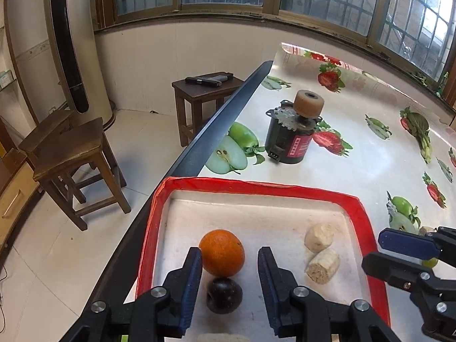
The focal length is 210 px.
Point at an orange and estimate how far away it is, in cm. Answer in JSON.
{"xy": [223, 254], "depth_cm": 13.7}
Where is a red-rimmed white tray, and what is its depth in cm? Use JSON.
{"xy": [272, 215], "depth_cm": 19.8}
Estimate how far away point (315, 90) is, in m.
0.410
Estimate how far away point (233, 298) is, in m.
0.132
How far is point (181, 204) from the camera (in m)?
0.192
